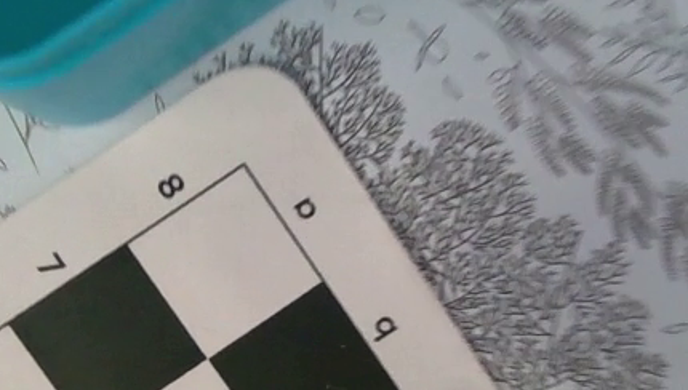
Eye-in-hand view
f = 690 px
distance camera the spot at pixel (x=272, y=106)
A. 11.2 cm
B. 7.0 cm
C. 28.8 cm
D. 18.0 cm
D.
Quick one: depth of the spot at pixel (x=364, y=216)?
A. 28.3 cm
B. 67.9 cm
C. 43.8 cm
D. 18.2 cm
D.
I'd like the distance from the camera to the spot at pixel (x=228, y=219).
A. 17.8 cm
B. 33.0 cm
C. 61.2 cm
A.
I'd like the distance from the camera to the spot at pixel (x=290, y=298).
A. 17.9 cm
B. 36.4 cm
A.
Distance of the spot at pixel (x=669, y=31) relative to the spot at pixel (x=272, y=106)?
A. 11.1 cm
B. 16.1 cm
A.
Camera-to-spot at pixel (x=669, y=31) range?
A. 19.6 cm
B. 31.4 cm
A.
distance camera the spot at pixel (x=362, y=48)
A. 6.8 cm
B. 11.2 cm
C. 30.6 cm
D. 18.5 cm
D.
